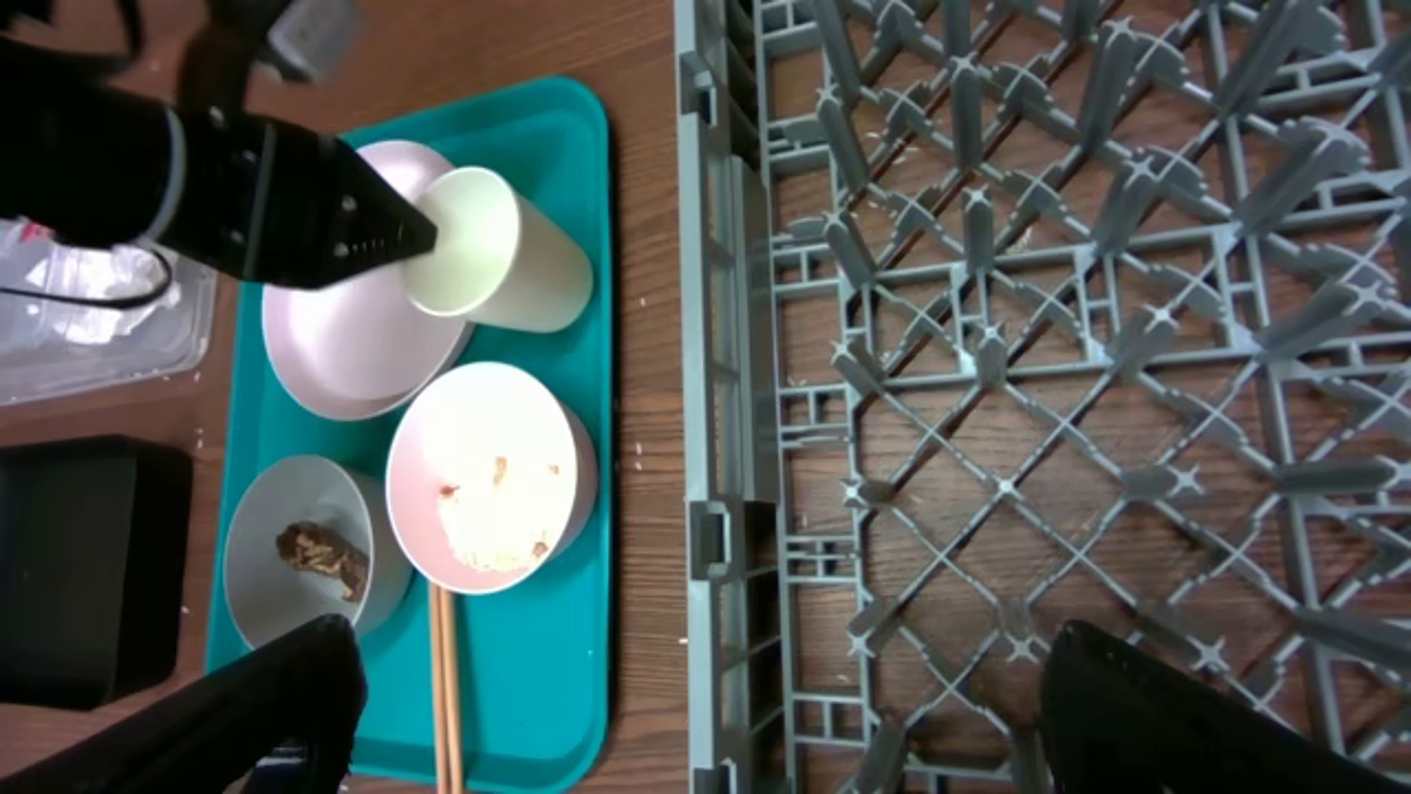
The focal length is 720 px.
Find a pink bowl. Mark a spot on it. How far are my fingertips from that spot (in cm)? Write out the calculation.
Where the fingertips would meet: pixel (698, 657), depth ≈ 9.5 cm
Pink bowl: pixel (488, 411), depth ≈ 39.8 cm
Forward = object depth - fingertip depth = 39.8 - 9.5 = 30.3 cm
Right of the fingertips ≈ -11.7 cm
Down from the fingertips ≈ -2.5 cm
Total distance = √(forward² + right² + down²) = √(30.3² + (-11.7)² + (-2.5)²) = 32.6 cm
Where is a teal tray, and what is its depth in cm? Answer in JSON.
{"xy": [525, 131], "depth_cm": 45.5}
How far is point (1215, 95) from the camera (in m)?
0.296
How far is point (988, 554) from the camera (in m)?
0.317
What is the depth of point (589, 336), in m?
0.414
